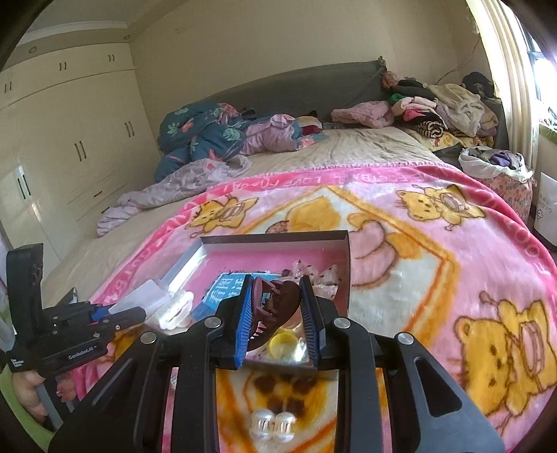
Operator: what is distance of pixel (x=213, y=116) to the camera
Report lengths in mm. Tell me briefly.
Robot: Pixel (x=213, y=116) has a depth from the camera of 1253 mm.
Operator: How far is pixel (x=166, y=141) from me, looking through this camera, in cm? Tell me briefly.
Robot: The depth of pixel (x=166, y=141) is 125 cm.
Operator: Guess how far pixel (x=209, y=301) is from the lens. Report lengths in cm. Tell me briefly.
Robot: Looking through the camera, pixel (x=209, y=301) is about 31 cm away.
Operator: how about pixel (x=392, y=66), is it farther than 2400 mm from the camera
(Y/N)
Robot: N
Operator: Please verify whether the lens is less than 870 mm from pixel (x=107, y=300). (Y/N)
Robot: Y
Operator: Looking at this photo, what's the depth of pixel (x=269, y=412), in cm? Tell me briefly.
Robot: The distance between the lens and pixel (x=269, y=412) is 15 cm.
